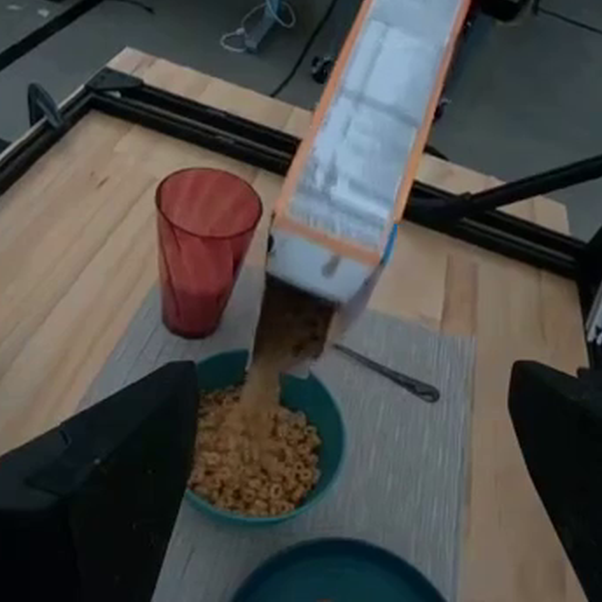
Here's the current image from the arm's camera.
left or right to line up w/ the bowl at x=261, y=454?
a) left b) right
a) left
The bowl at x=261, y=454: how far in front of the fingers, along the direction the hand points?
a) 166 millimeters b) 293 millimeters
b) 293 millimeters
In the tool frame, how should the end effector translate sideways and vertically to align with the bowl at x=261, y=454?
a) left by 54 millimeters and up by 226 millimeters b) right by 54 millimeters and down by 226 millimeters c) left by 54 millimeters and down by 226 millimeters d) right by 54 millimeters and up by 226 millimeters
c) left by 54 millimeters and down by 226 millimeters
